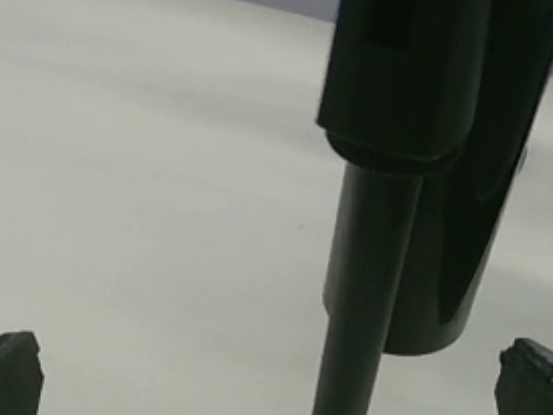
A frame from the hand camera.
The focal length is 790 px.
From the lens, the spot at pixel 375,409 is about 381 millimeters away.
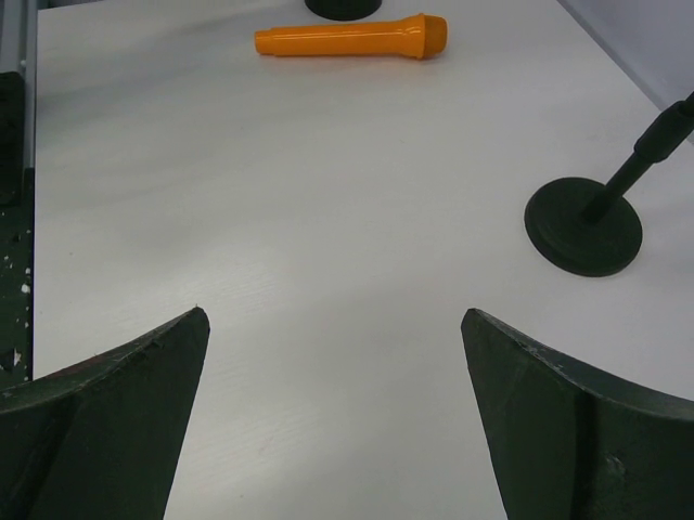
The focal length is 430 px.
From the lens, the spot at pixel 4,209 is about 413 millimeters away.
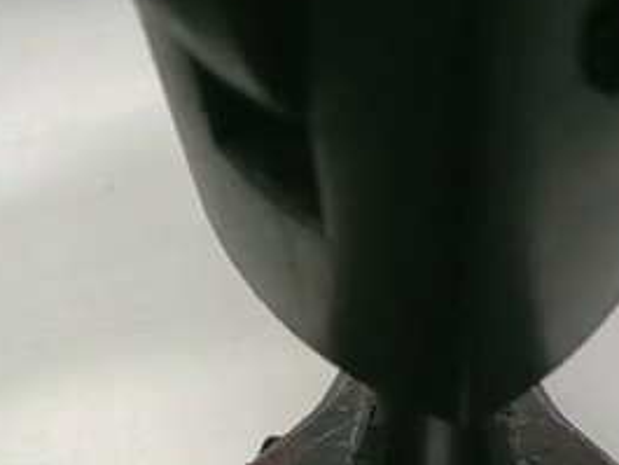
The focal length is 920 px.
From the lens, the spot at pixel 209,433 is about 328 millimeters away.
